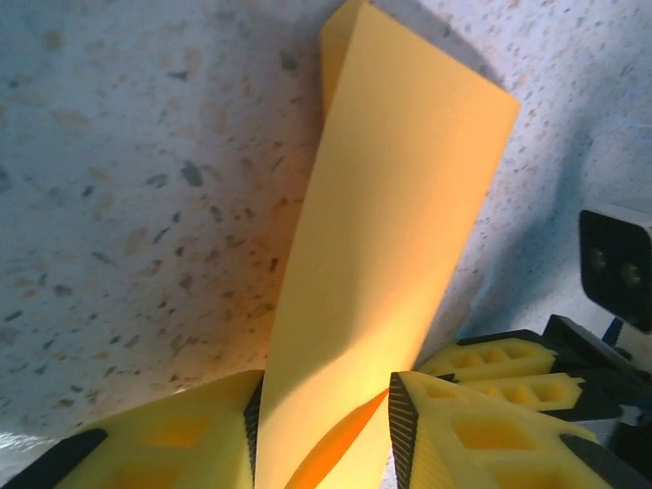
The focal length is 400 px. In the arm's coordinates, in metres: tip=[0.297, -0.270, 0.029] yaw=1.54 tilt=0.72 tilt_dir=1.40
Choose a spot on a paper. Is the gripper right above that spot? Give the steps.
Paper: pixel (387, 204)
Going straight down, the gripper lands at: (317, 375)
Gap right in the picture: about 0.024 m
Gap up in the picture: about 0.038 m
Picture right, in the arm's axes = (cos(yaw), sin(yaw)) = (cos(1.54), sin(1.54)) = (0.031, 1.000)
Picture up, in the arm's axes = (-sin(yaw), cos(yaw)) = (-1.000, 0.031)
Move = gap right * picture right + gap up * picture up = 0.024 * (0.031, 1.000) + 0.038 * (-1.000, 0.031) = (-0.037, 0.025) m
New position = tip + move = (0.297, -0.270) + (-0.037, 0.025) = (0.260, -0.245) m
Length of the move = sqrt((-0.037)^2 + 0.025^2) = 0.045 m
Lined up (within 0.02 m)? 0.045 >= 0.02, so no
